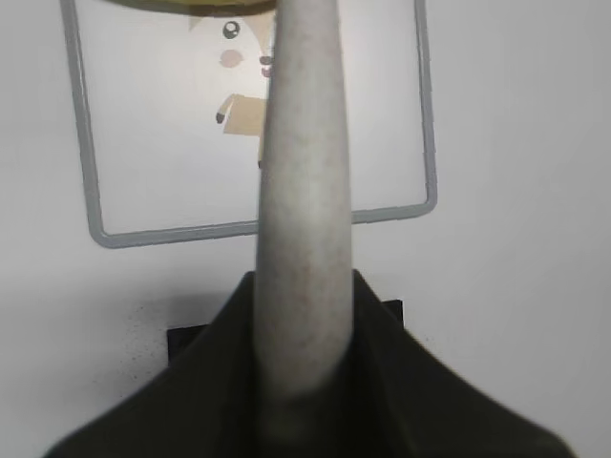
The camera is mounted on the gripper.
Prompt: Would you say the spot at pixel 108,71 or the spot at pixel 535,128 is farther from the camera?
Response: spot at pixel 535,128

